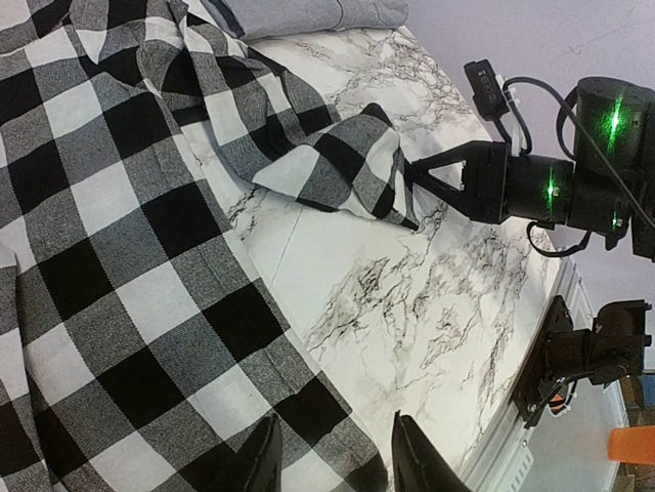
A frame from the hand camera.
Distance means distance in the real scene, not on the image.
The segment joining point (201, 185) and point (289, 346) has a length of 4.7 inches.
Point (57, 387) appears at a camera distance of 5.8 inches.
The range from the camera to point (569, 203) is 8.9 inches.
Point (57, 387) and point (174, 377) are 3.0 inches apart.
